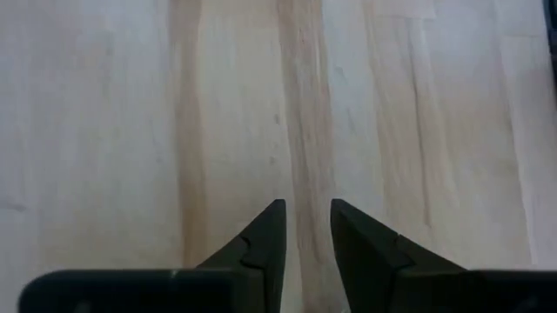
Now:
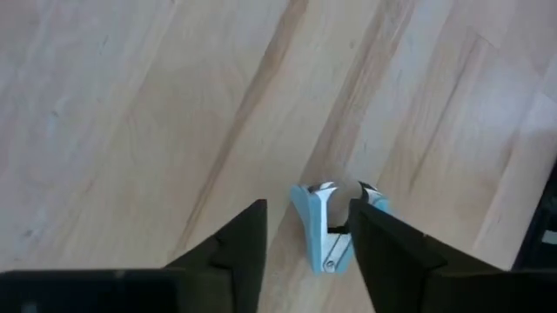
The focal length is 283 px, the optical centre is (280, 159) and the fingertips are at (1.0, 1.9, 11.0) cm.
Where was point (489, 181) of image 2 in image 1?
[504, 160]
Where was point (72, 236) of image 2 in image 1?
out of view
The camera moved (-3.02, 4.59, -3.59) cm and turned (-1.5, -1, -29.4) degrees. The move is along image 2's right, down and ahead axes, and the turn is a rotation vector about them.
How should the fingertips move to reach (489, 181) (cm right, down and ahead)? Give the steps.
In image 1: (504, 160)
Lens distortion: small
With the camera's turn undone = (504, 160) rotated by (1.5, 1, 29.4) degrees = (483, 265)
Parallax in y = 265 − 181 = 84 px
Pixels from centre = 265 − 159 = 106 px
Depth = (focal length × move down − pixels from centre × move ahead) ÷ parallax = (283 × 4.59 − 106 × (-3.59)) ÷ 84 = (1298.97 − (-380.54)) ÷ 84 = 1679.51 ÷ 84 = 20.0 cm
Right of the camera ≈ 15.0 cm
Down from the camera ≈ 1.6 cm
Offset = (right, down, depth) − fingertips = (15.0, 1.6, 20.0) − (1.0, 1.9, 11.0) = (14.0, -0.3, 9.0) cm
Would closing now pinch that exact spot? no
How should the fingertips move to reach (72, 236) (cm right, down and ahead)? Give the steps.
In image 1: out of view, so can't triangulate
Depth by eye ≈ 12.9 cm
Right of the camera = (x − centre x) × depth ÷ focal length = (72 − 280) × 12.9 ÷ 283 = -9.5 cm
Down from the camera = (y − centre y) × depth ÷ focal length = (236 − 159) × 12.9 ÷ 283 = 3.5 cm
Offset = (right, down, depth) − fingertips = (-9.5, 3.5, 12.9) − (1.0, 1.9, 11.0) = (-10.5, 1.6, 1.9) cm
Would closing now pinch that exact spot? no
